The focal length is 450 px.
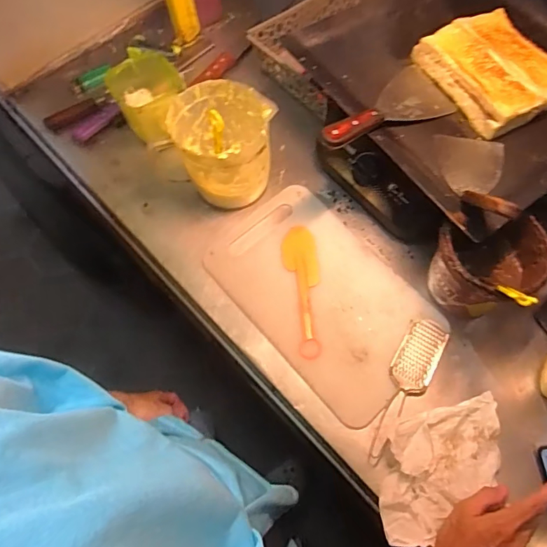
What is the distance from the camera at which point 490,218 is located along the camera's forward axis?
1.606ft

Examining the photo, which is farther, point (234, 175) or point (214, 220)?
point (214, 220)

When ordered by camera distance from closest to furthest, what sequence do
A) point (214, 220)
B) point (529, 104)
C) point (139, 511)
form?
point (139, 511) < point (529, 104) < point (214, 220)

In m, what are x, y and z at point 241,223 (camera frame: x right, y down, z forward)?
(-0.046, -0.075, 0.681)

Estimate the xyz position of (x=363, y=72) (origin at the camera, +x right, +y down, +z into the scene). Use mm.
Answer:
(124, -279, 603)

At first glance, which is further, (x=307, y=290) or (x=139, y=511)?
(x=307, y=290)

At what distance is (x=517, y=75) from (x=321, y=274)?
376 mm

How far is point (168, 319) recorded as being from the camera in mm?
1502

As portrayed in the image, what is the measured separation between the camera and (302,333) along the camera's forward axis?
61.9 cm

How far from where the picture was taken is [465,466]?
540mm

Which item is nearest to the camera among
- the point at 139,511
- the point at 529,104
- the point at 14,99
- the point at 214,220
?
the point at 139,511

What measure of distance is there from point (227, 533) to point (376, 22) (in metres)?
0.646

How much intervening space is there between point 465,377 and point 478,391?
0.022 meters

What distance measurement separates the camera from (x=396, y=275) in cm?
64.4

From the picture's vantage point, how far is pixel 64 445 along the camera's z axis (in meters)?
0.289

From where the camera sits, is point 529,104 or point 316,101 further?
point 316,101

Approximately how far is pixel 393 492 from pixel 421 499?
3.3 cm

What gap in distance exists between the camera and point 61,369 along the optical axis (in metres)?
0.402

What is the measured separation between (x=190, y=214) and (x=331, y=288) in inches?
9.50

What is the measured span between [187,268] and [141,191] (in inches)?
6.13

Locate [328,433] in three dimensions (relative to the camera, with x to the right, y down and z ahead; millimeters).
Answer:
(70, 198, 577)

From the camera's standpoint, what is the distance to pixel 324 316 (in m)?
0.622

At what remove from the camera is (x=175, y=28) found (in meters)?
0.816
